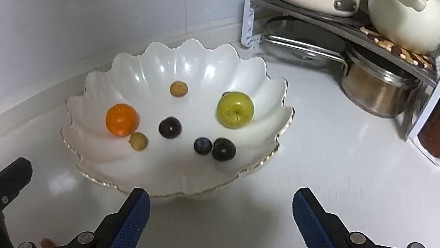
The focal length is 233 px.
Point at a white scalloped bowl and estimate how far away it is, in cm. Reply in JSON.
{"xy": [82, 109], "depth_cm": 26.5}
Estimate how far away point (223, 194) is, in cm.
25.0
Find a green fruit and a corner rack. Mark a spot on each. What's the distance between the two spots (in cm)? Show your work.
Green fruit: pixel (235, 110), depth ≈ 28.6 cm
Corner rack: pixel (402, 63), depth ≈ 26.0 cm
Offset in the image plane ≈ 26.2 cm
Depth offset = 28.6 - 26.0 = 2.6 cm
Straight-line distance = √(offset in the image plane² + depth offset²) = √(26.2² + 2.6²) = 26.3 cm
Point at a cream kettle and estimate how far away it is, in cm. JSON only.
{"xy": [406, 22], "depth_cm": 24.4}
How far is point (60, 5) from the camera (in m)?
0.265
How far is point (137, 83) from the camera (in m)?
0.345
